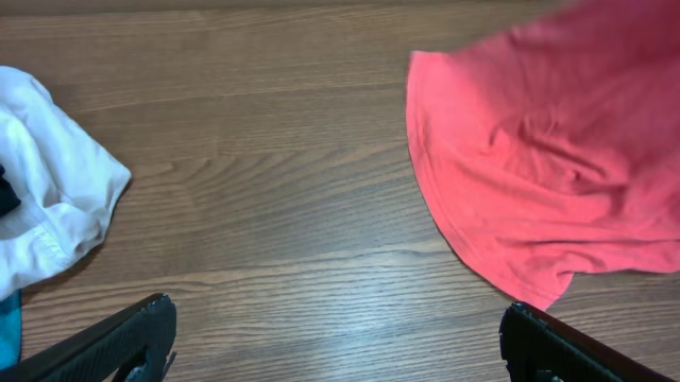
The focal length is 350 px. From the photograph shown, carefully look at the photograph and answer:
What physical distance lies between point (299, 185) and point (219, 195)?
8.1cm

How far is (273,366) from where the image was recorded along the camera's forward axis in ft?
0.919

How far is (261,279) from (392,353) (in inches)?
5.14

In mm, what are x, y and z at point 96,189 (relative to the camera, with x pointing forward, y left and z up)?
(313, 225, 2)

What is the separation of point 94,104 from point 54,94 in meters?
0.049

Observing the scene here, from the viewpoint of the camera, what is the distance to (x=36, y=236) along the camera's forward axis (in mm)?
270

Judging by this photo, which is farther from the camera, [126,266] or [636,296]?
[636,296]

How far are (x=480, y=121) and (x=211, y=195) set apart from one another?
12.68 inches

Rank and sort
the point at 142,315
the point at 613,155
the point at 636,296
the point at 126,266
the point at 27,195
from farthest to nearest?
1. the point at 613,155
2. the point at 636,296
3. the point at 126,266
4. the point at 27,195
5. the point at 142,315

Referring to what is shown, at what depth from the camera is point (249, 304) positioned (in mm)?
301

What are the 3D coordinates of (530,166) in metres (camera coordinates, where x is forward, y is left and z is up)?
(0.394, -0.218, 0.030)

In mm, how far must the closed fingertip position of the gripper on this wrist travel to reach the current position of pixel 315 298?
223

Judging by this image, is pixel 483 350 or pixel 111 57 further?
pixel 111 57

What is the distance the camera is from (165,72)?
16.58 inches

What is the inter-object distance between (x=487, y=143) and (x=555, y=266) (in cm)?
15.2

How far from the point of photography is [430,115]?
419mm

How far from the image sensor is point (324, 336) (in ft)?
0.964

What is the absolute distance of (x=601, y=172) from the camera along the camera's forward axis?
1.305 feet

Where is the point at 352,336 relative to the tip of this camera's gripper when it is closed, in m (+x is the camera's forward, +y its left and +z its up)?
(0.200, -0.010, -0.091)

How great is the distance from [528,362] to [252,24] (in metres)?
0.505

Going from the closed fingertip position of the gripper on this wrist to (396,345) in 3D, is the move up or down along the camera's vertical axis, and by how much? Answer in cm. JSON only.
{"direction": "down", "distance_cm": 9.8}

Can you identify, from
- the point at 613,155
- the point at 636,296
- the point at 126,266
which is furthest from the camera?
the point at 613,155

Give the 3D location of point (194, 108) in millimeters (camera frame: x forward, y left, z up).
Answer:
(399, 170, 97)

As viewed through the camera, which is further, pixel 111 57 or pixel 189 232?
pixel 111 57

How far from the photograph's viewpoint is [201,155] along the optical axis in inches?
14.53

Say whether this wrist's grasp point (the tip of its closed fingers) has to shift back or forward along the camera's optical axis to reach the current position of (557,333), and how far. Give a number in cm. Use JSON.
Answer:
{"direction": "back", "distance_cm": 2.2}

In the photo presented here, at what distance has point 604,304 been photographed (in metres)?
0.324
